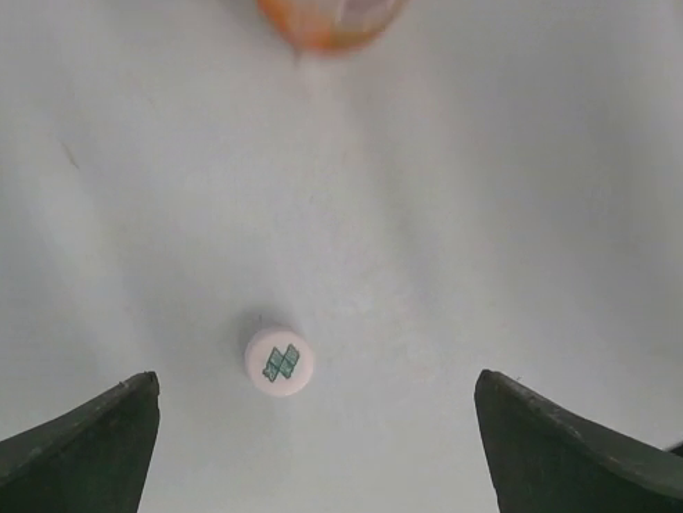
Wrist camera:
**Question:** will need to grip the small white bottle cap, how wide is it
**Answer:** The small white bottle cap measures 30 mm across.

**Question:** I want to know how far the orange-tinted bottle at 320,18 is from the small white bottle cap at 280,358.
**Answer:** The estimated distance from the small white bottle cap at 280,358 to the orange-tinted bottle at 320,18 is 135 mm.

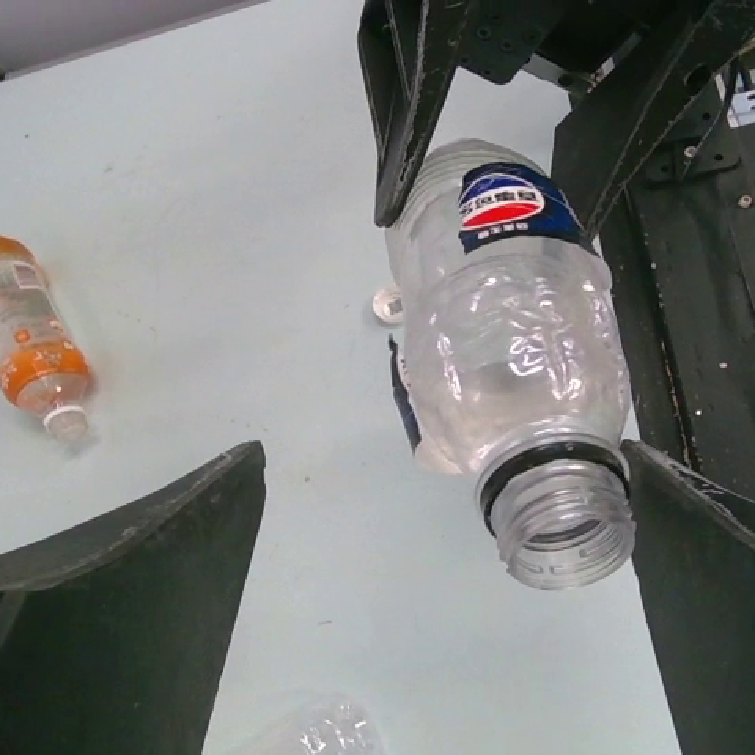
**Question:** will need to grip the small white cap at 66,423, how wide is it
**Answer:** The small white cap at 66,423 measures 32 mm across.

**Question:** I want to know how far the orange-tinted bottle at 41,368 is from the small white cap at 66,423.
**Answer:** The estimated distance from the small white cap at 66,423 to the orange-tinted bottle at 41,368 is 49 mm.

